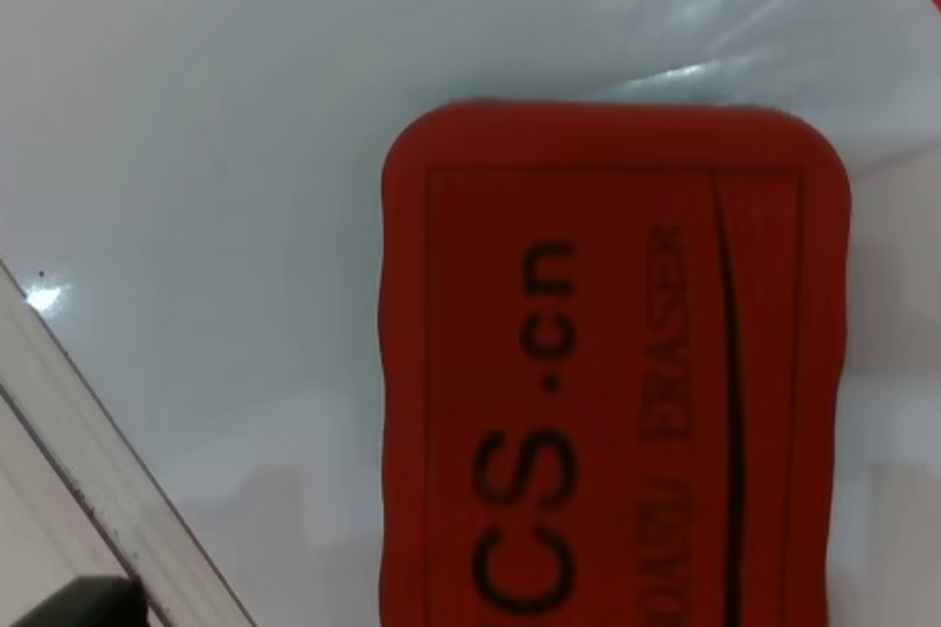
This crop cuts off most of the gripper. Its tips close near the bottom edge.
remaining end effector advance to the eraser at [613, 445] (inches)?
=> 1.5 in
